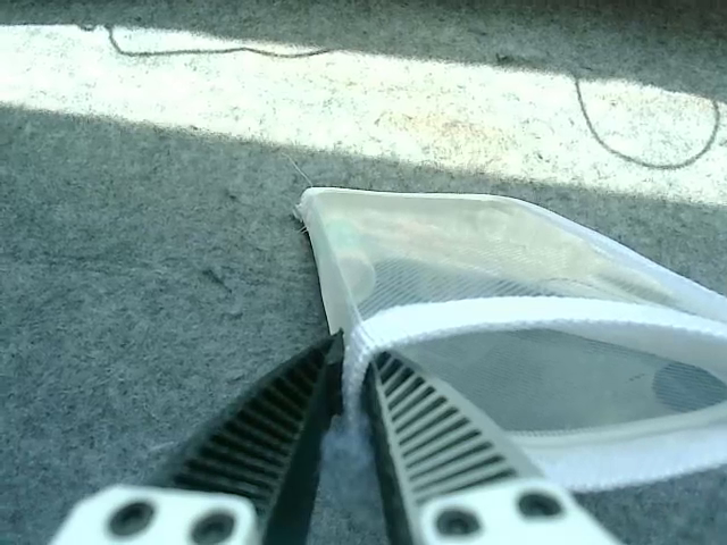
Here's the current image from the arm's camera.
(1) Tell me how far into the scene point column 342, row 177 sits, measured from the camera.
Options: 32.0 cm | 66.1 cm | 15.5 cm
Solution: 32.0 cm
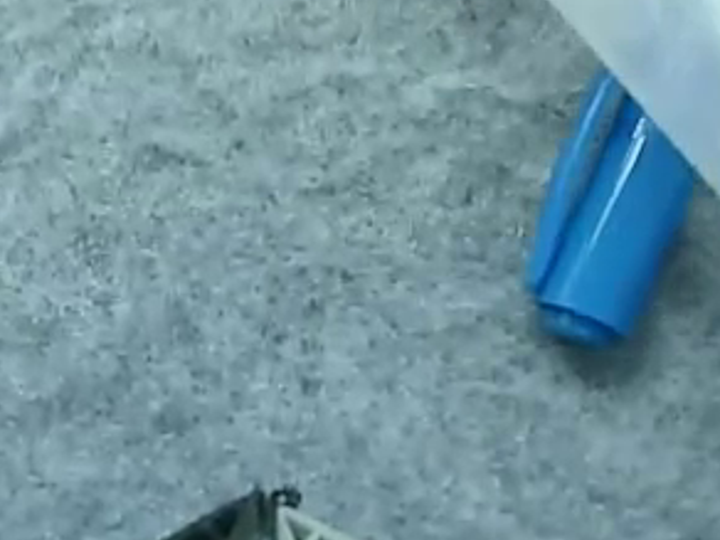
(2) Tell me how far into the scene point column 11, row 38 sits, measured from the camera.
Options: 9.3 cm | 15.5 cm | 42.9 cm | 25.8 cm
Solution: 15.5 cm
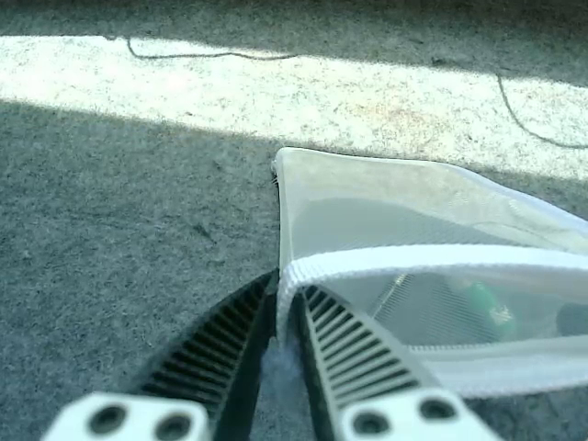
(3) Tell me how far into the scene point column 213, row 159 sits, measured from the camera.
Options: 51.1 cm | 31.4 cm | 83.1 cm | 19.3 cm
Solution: 31.4 cm
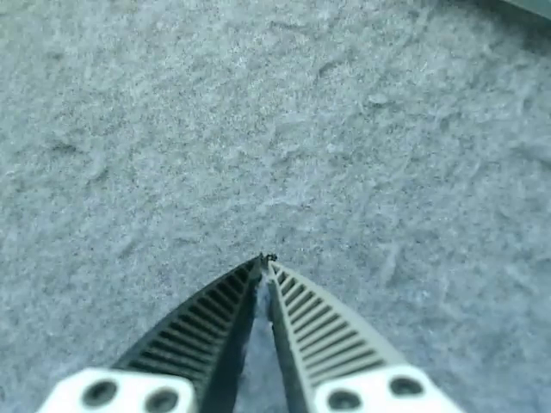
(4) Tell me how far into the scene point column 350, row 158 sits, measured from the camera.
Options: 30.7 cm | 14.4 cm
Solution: 14.4 cm
